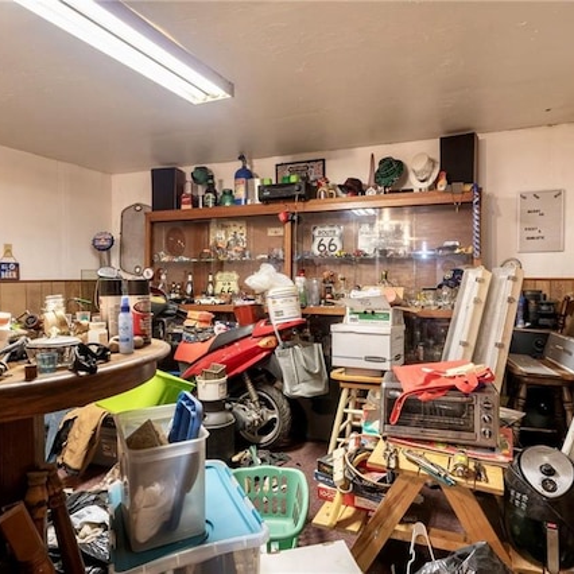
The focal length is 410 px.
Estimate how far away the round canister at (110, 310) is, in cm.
118.3
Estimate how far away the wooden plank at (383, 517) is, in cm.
160.2
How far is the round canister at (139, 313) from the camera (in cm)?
120.9
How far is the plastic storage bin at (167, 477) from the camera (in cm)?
103.3
